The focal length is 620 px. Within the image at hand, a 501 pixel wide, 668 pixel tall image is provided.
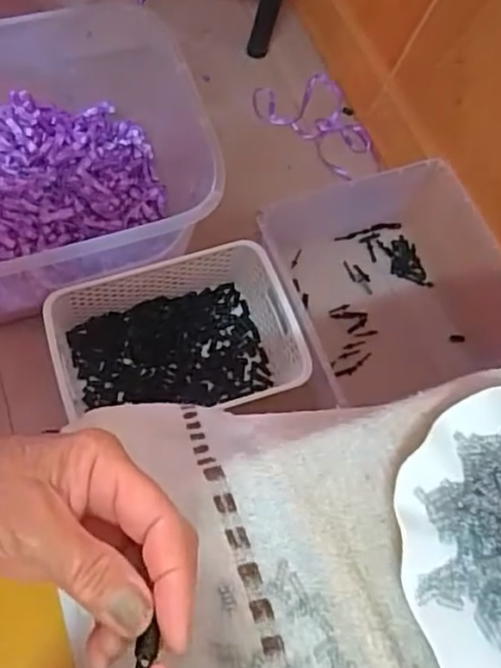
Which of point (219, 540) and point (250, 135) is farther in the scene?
point (250, 135)

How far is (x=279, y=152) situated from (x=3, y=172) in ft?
1.497

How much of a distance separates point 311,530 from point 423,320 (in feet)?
2.073

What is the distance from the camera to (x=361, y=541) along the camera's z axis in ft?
1.230

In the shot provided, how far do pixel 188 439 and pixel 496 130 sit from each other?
63.6 centimetres

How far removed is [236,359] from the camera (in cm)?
90.0

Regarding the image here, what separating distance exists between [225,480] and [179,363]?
20.73 inches

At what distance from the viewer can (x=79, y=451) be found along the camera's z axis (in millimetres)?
273

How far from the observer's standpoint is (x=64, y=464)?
27.0 cm

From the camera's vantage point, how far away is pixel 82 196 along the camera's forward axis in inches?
33.18

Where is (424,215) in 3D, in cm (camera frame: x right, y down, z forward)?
(25.5, -18.9, 97.2)

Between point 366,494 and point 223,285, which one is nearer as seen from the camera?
point 366,494

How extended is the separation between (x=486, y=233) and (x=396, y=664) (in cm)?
70.8

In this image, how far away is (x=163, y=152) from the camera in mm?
970

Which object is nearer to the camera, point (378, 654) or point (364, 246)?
point (378, 654)

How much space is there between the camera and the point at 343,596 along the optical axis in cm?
35.9

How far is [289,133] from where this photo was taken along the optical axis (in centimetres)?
103.0

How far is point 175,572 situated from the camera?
0.262 metres

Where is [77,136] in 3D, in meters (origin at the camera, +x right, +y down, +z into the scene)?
(-0.260, -0.297, 0.859)

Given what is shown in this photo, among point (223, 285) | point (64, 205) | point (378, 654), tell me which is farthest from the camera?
point (223, 285)

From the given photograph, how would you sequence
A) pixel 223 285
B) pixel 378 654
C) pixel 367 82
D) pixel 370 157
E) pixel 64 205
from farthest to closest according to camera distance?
pixel 367 82 → pixel 370 157 → pixel 223 285 → pixel 64 205 → pixel 378 654

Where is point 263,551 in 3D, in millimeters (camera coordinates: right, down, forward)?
(3, 113, 362)

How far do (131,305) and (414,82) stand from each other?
1.723 ft
